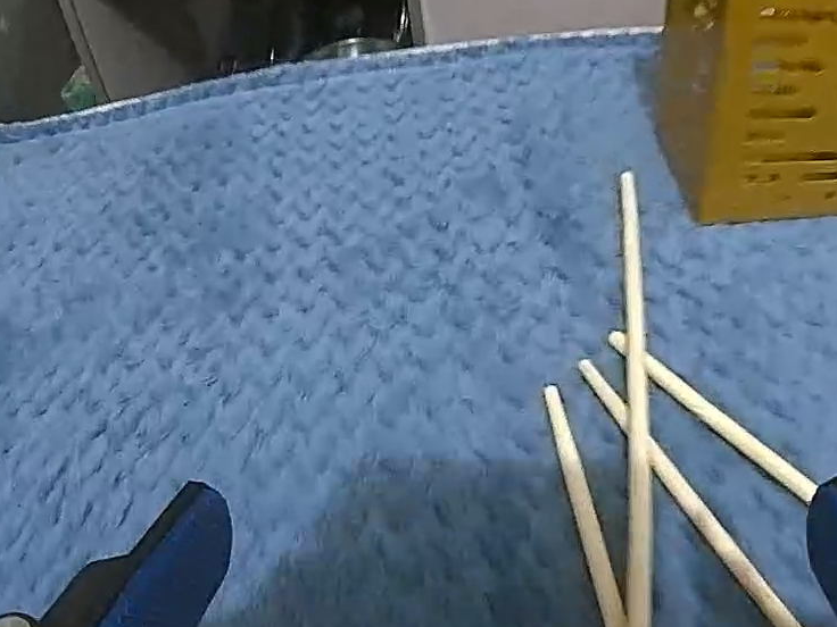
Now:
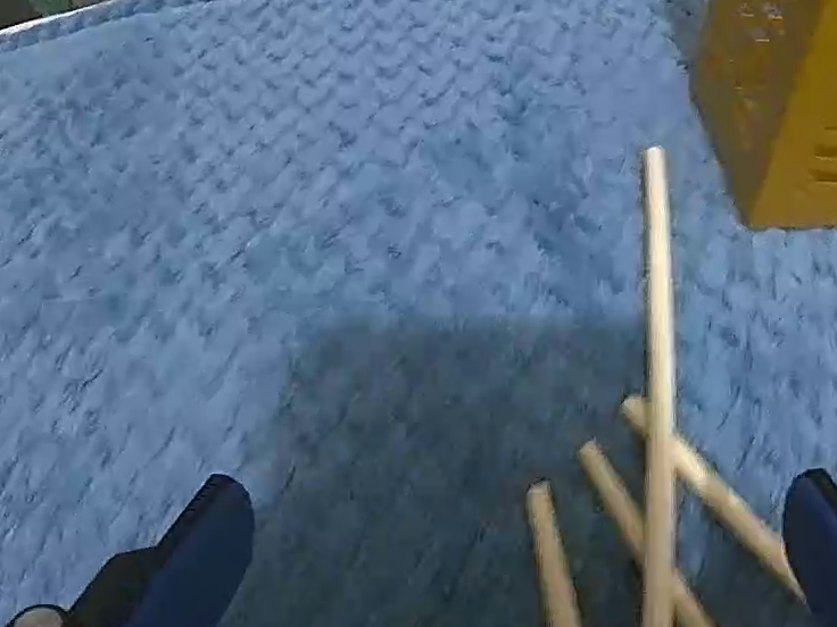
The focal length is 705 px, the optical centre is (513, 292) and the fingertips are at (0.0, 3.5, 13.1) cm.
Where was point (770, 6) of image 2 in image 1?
[699, 60]
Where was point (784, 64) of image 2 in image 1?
[709, 99]
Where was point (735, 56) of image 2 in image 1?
[681, 101]
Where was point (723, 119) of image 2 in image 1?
[676, 148]
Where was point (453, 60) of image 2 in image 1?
[474, 124]
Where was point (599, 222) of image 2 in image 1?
[587, 224]
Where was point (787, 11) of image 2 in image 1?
[709, 63]
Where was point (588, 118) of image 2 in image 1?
[578, 157]
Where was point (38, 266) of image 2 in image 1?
[157, 277]
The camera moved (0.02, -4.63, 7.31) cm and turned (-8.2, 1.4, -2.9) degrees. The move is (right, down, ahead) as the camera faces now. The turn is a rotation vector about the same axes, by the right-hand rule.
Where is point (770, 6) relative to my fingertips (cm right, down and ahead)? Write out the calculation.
In image 1: (699, 60)
Lens distortion: too large to triangulate
Depth ≈ 17.6 cm
Right of the camera ≈ 7.2 cm
Down from the camera ≈ -8.0 cm
From the fingertips = (right, down, depth) - fingertips = (7.2, -8.0, 17.6) - (0.0, 3.5, 13.1) = (7.2, -11.5, 4.5) cm
Between the fingers? no
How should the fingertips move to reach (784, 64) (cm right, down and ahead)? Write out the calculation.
In image 1: (709, 99)
Lens distortion: too large to triangulate
Depth ≈ 17.2 cm
Right of the camera ≈ 7.3 cm
Down from the camera ≈ -6.1 cm
From the fingertips = (right, down, depth) - fingertips = (7.3, -6.1, 17.2) - (0.0, 3.5, 13.1) = (7.3, -9.6, 4.1) cm
Between the fingers? no
